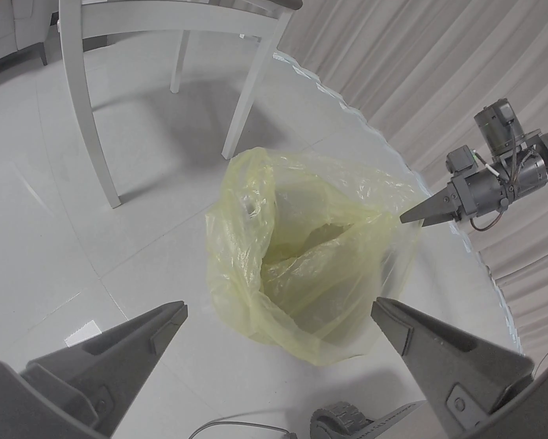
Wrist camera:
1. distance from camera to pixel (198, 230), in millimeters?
Maybe 456mm.
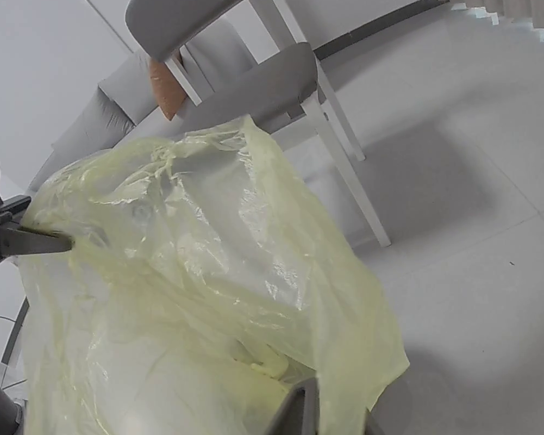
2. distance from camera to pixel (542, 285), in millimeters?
Maybe 370mm.
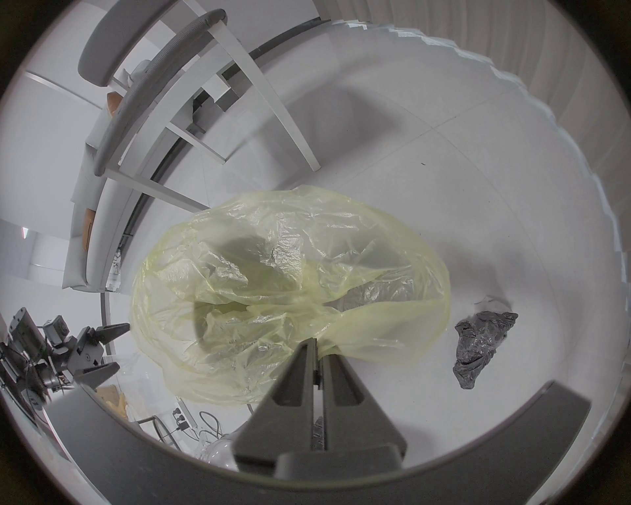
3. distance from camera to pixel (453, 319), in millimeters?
Maybe 287mm.
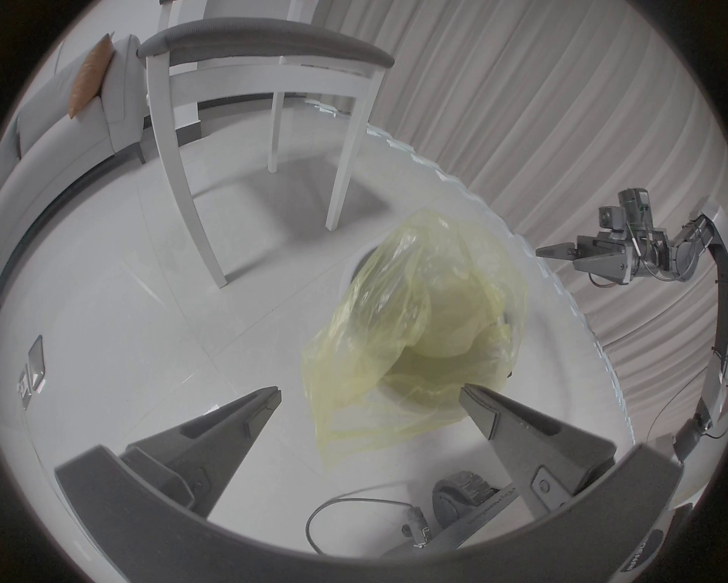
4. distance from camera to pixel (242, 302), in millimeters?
Maybe 384mm.
